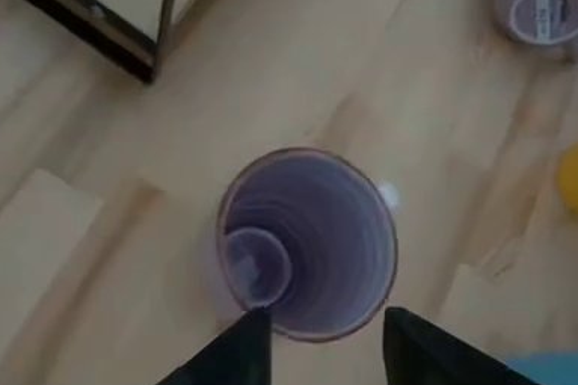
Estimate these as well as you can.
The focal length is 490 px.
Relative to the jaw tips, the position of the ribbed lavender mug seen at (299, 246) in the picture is higher.
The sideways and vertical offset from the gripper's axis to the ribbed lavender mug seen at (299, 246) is 6 millimeters to the left and 42 millimeters down.
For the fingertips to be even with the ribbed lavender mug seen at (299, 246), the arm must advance 176 millimeters.
